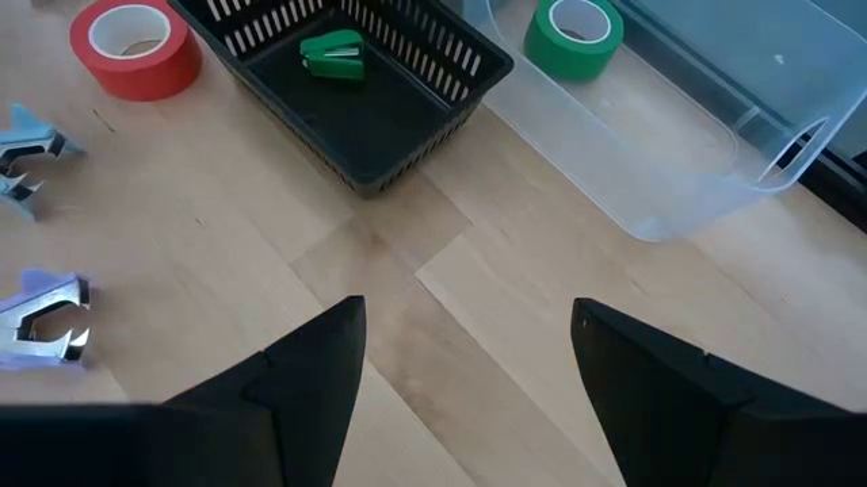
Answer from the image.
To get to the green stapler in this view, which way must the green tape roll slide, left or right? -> Left
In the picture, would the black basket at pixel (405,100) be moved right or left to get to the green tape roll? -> Right
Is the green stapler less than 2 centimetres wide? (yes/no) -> No
